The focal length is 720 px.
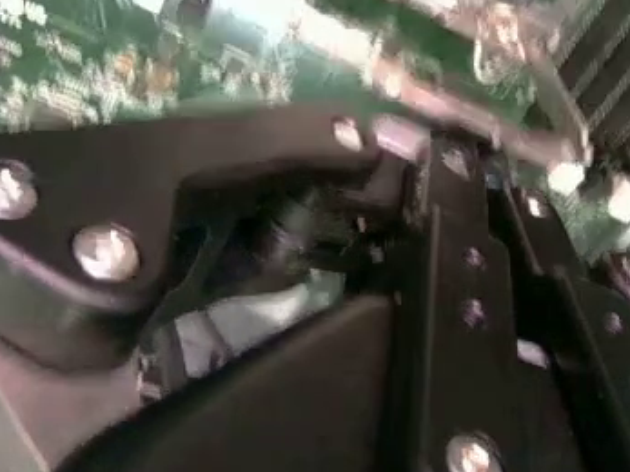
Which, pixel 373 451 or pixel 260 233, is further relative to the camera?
pixel 260 233

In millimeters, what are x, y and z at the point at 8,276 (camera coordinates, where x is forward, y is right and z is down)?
(67, -27, 3)

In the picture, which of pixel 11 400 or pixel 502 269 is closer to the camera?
pixel 11 400

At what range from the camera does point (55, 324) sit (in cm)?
6.9

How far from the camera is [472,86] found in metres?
0.19

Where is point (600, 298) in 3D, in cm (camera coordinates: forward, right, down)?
(9.9, 4.0, 0.9)

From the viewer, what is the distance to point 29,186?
0.07 metres

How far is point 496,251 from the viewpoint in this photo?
0.10 m

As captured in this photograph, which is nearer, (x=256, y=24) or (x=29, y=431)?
(x=29, y=431)

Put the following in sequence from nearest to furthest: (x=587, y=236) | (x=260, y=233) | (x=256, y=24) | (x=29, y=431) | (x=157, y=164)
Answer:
(x=29, y=431)
(x=157, y=164)
(x=260, y=233)
(x=256, y=24)
(x=587, y=236)

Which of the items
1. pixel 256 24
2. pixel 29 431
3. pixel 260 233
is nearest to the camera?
pixel 29 431

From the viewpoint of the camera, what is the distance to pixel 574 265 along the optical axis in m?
0.11

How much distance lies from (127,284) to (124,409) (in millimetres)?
12

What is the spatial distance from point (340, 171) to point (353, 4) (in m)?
0.08

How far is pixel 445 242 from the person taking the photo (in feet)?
0.31

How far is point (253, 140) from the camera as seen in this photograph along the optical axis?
0.10 metres

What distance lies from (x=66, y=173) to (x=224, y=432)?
0.03m

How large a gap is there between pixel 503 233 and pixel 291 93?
9.3 centimetres

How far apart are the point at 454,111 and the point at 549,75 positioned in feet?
0.17

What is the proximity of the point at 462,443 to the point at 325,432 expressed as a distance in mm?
13

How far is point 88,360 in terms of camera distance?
7.2 cm

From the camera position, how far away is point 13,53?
19.7 centimetres

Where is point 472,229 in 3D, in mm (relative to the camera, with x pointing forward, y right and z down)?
(100, 22, -1)
